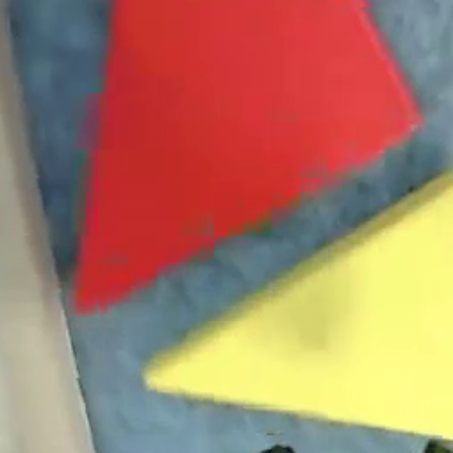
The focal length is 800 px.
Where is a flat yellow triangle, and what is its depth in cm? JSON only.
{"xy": [409, 330], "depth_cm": 14.2}
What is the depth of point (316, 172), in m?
0.130
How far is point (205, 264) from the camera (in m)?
0.147
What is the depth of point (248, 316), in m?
0.142
